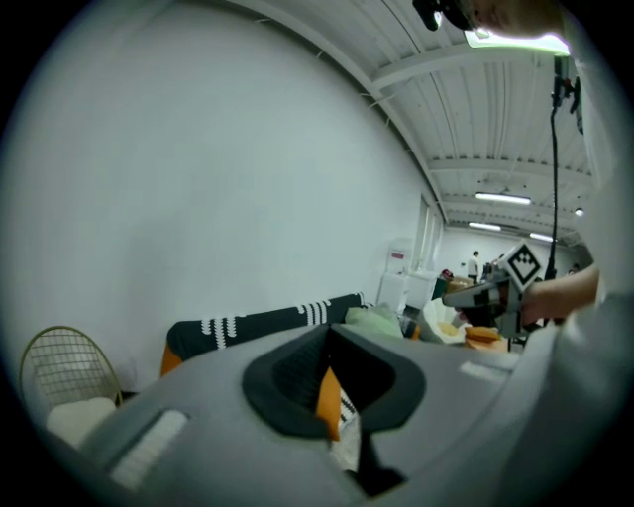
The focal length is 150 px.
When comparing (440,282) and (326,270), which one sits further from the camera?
(440,282)

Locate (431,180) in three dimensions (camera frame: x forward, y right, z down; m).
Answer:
(2.386, 2.149, -1.395)

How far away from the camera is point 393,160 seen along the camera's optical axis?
5.343 ft

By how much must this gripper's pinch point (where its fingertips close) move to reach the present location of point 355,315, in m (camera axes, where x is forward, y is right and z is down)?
(1.102, 0.278, 0.497)

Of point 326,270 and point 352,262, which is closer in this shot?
point 326,270

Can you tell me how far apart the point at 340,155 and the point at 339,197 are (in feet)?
1.141

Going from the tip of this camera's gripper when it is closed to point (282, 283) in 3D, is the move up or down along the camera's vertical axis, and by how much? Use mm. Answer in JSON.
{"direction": "down", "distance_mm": 159}

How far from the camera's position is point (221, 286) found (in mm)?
706

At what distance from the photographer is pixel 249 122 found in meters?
0.630

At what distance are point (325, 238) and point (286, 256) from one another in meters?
0.340

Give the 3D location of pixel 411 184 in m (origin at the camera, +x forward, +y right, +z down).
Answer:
(2.075, 1.440, -1.078)

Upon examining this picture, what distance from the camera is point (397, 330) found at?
1.066 metres

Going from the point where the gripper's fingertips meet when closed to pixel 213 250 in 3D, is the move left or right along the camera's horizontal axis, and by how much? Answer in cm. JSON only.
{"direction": "left", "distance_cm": 55.7}

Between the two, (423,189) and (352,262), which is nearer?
(352,262)

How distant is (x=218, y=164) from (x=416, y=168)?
2856 millimetres

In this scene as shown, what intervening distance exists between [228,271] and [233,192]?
0.420 m

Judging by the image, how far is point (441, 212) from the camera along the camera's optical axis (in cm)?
400.3

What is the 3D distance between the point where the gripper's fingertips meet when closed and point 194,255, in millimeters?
802

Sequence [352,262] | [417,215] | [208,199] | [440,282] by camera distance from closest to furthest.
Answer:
[208,199], [352,262], [417,215], [440,282]

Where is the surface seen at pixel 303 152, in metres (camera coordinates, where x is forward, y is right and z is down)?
(0.882, -0.121, -0.664)

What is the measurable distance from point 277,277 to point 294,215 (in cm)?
41.5

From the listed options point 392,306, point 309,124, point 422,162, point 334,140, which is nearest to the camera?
point 309,124

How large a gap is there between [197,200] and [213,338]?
2.330ft

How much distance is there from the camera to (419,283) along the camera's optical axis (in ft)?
7.403

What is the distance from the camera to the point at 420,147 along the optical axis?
5.887ft

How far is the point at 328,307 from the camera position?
46.33 inches

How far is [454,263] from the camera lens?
4.717 meters
